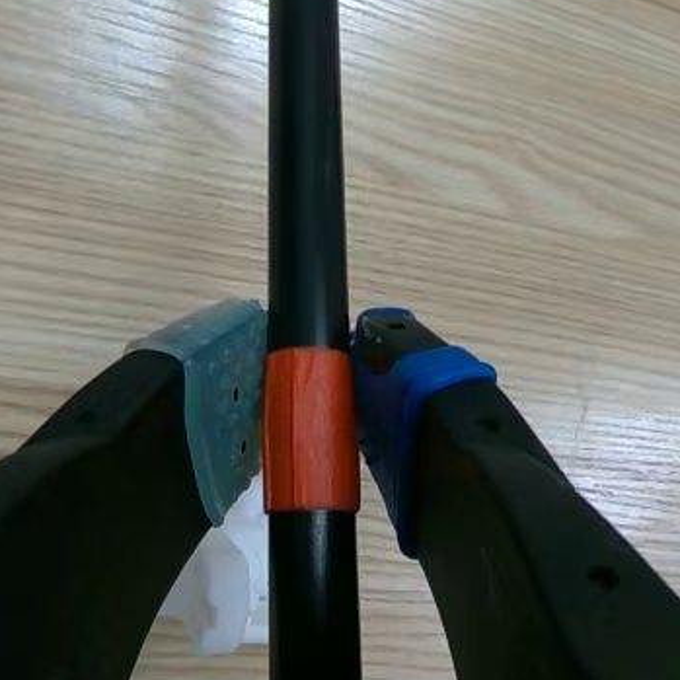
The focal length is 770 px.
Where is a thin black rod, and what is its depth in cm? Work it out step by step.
Location: (306, 162)
Endpoints: (269, 97), (339, 97)
Span in the image = 339 - 269 = 70 px
True span ~ 1.1 cm
Distance from the camera = focal length * true span / span in the image = 770 * 1.1 / 70 = 12.1 cm
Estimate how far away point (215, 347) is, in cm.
10.0
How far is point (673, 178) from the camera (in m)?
0.292
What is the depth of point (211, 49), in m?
0.230
